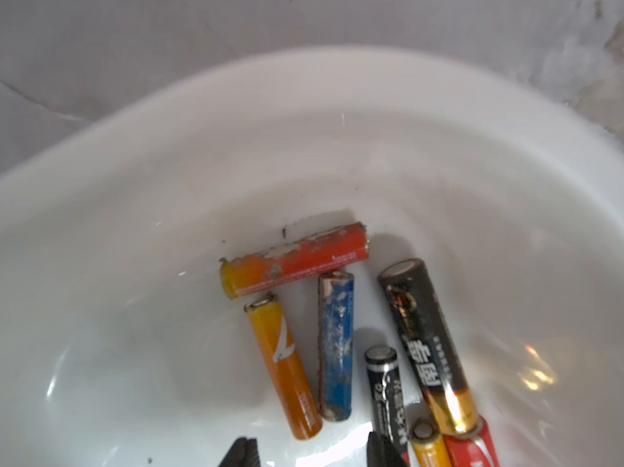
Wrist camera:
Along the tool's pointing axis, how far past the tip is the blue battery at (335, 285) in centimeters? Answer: 2.1cm
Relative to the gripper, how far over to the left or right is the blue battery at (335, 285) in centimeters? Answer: right: 0.6cm
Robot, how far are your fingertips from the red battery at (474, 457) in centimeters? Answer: 5.0cm
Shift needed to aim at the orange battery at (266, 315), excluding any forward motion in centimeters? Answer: left: 1.5cm, up: 3.0cm
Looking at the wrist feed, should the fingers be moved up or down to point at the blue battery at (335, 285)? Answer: up
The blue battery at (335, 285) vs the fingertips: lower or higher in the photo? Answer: higher
